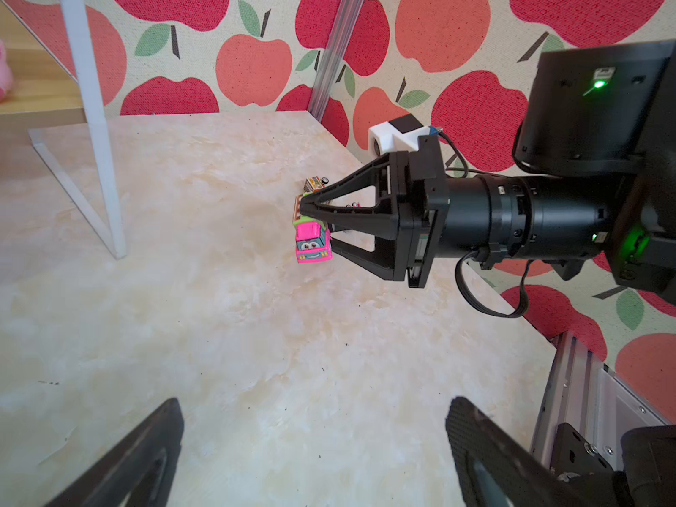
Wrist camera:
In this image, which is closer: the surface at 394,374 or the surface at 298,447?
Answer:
the surface at 298,447
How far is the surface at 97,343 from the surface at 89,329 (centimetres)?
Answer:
1.6 cm
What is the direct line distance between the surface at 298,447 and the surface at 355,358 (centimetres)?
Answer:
11.2 cm
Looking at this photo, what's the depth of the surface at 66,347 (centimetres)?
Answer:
23.0 cm
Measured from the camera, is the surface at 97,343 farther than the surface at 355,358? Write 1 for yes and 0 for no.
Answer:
0
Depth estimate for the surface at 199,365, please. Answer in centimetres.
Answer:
26.8 cm
